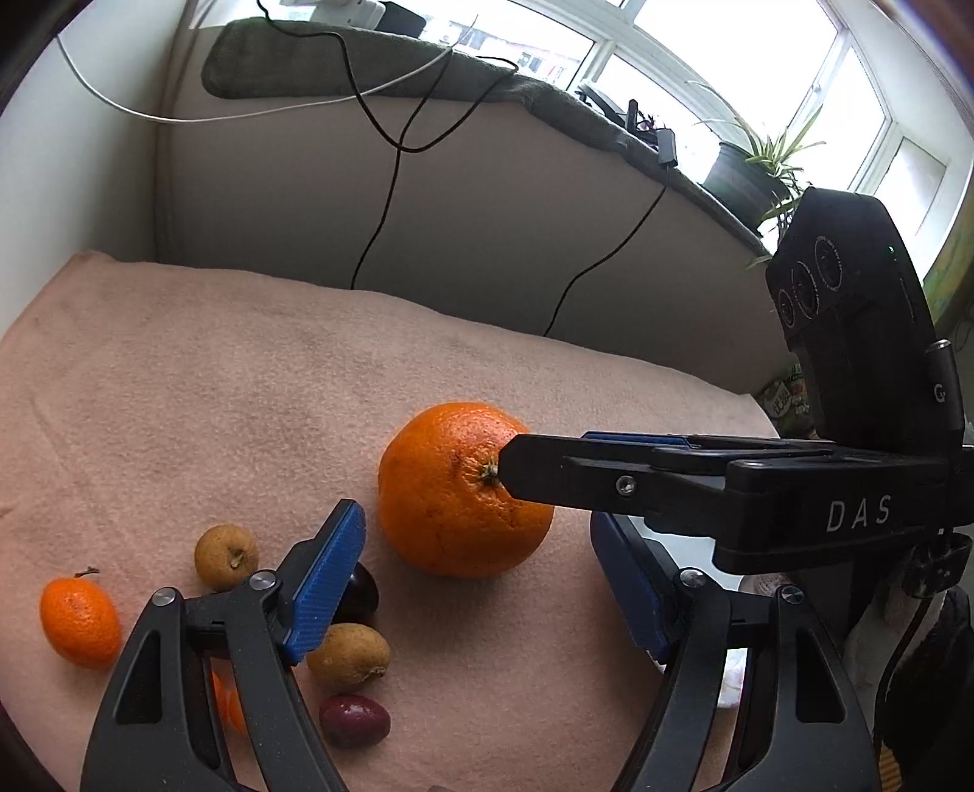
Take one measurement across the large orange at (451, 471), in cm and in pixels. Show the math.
Physical size ≈ 6.8 cm
Opposite edges: (431, 407), (485, 577)
Size in pixels = √((485 - 431)² + (577 - 407)²) = 178 px
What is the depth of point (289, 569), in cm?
7.7
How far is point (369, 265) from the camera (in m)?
0.361
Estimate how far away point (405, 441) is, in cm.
13.6
